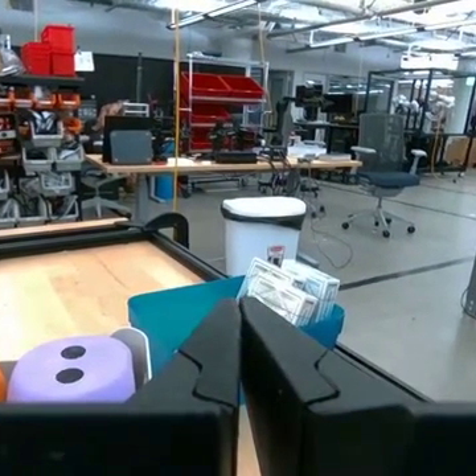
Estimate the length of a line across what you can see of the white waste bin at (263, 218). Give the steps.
True span ≈ 38.9 cm
Opposite edges: (225, 238), (298, 231)
Span in pixels = sqrt((298 - 225)^2 + (238 - 231)^2) = 73 px
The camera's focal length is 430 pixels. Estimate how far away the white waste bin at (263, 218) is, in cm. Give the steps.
Depth = focal length * true span / span in pixels = 430 * 38.9 / 73 = 229.1 cm
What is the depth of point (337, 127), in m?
4.956
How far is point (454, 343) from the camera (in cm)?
212.0
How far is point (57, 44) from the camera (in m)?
2.251
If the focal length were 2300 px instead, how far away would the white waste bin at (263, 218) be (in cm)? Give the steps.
Depth = focal length * true span / span in pixels = 2300 * 38.9 / 73 = 1225.6 cm
